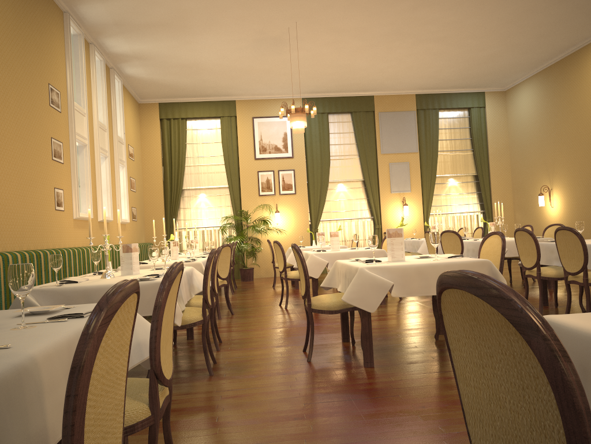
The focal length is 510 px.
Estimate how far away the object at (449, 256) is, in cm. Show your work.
Edge pixels: (435, 255), (463, 256)
Actual size ≈ 24.4 cm
Size in the image = √((463 - 435)² + (256 - 255)²) = 28 px
Depth = focal length × actual size / size in the image = 510 × 24.4 / 28 = 444.4 cm
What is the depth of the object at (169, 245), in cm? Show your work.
Edge pixels: (172, 234), (169, 258)
Actual size ≈ 33.8 cm
Size in the image = √((172 - 169)² + (258 - 234)²) = 24 px
Depth = focal length × actual size / size in the image = 510 × 33.8 / 24 = 718.2 cm
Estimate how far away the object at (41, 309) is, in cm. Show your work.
Edge pixels: (22, 310), (65, 307)
Actual size ≈ 18.6 cm
Size in the image = √((65 - 22)² + (310 - 307)²) = 43 px
Depth = focal length × actual size / size in the image = 510 × 18.6 / 43 = 220.6 cm
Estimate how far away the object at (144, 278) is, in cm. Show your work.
Edge pixels: (133, 278), (158, 275)
Actual size ≈ 18.4 cm
Size in the image = √((158 - 133)² + (278 - 275)²) = 25 px
Depth = focal length × actual size / size in the image = 510 × 18.4 / 25 = 375.4 cm
